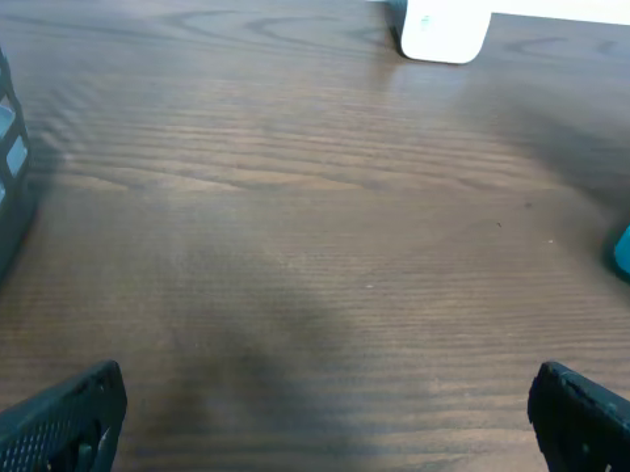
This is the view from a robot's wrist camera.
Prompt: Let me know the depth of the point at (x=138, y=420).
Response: 19.2 centimeters from the camera.

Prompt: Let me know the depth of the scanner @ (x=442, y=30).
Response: 42.2 centimeters from the camera.

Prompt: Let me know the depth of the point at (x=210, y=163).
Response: 30.5 centimeters from the camera.

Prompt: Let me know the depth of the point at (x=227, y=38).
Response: 42.4 centimeters from the camera.

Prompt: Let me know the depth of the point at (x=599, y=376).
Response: 23.2 centimeters from the camera.

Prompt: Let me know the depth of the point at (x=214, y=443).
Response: 18.9 centimeters from the camera.

